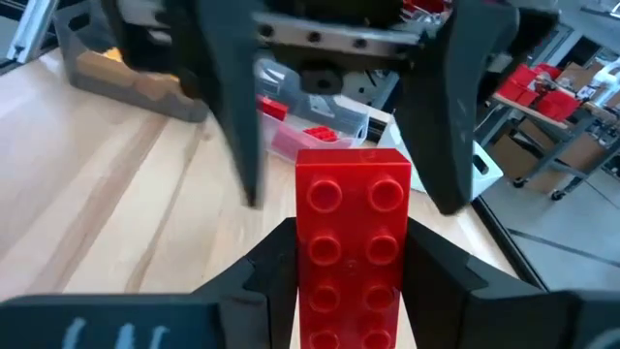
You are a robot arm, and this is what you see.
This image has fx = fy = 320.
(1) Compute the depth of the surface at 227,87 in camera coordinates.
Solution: 0.082 metres
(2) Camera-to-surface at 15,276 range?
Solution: 0.209 metres
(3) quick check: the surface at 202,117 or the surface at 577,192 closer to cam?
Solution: The surface at 202,117
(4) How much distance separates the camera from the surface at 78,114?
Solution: 0.348 metres
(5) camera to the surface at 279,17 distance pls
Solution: 0.121 metres
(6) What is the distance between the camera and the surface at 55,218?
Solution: 0.249 metres
